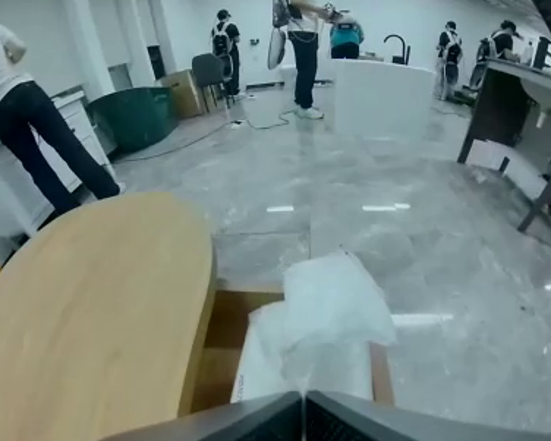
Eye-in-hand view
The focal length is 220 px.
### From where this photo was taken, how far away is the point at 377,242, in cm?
77.7

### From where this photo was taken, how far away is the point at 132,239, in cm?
22.8

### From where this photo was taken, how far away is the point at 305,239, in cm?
83.0

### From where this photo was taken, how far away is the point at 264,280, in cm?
69.9

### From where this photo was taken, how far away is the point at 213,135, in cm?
211.8

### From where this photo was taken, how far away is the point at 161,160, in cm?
182.6

